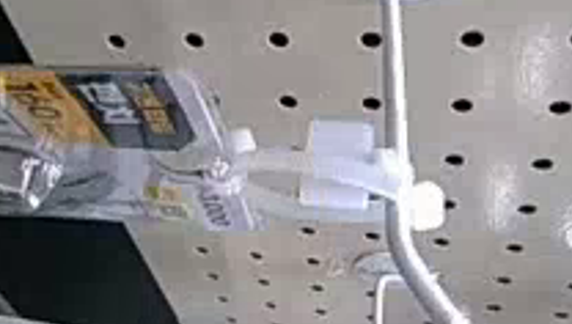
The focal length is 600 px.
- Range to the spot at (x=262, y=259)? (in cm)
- Roughly 31 centimeters from the viewpoint.
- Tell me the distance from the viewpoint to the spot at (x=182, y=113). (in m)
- 0.10 meters, roughly.
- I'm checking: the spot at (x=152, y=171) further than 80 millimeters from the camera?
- Yes.
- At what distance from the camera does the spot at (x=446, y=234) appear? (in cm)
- The camera is 27 centimeters from the spot at (x=446, y=234).
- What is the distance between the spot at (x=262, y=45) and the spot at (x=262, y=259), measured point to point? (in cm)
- Estimated: 15 centimeters.
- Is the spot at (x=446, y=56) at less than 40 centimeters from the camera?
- Yes.
